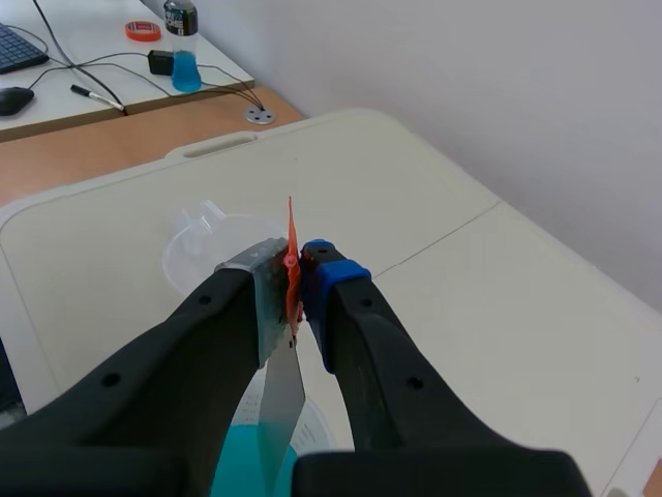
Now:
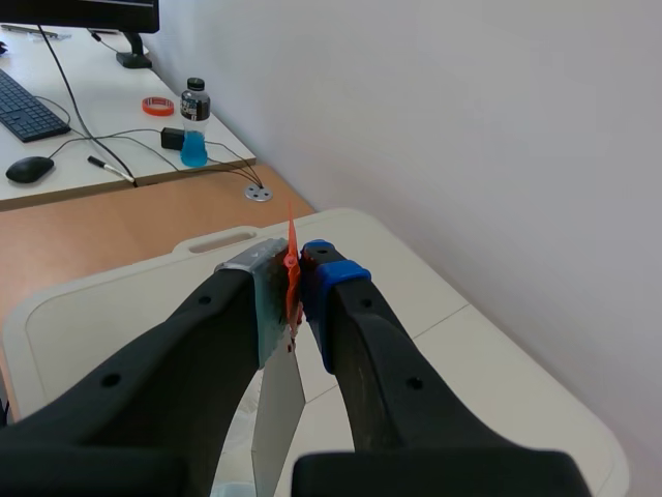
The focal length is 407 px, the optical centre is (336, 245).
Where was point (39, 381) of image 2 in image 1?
[19, 293]
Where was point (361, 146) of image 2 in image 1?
[369, 46]
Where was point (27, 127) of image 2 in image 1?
[1, 58]
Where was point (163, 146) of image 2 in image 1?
[152, 72]
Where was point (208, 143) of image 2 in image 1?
[201, 66]
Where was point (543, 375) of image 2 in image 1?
[590, 272]
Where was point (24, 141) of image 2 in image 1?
[1, 72]
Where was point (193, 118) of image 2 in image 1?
[180, 33]
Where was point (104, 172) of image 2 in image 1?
[90, 101]
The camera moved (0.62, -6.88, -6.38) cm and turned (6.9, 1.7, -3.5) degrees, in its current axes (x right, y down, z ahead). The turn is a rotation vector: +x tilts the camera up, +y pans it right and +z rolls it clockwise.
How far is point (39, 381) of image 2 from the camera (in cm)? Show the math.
Same point in image 1: (19, 293)
Lens distortion: too large to triangulate
Depth ≈ 39.1 cm
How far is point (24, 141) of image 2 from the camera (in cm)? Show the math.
Same point in image 1: (1, 72)
Lens distortion: too large to triangulate
Depth ≈ 98.2 cm
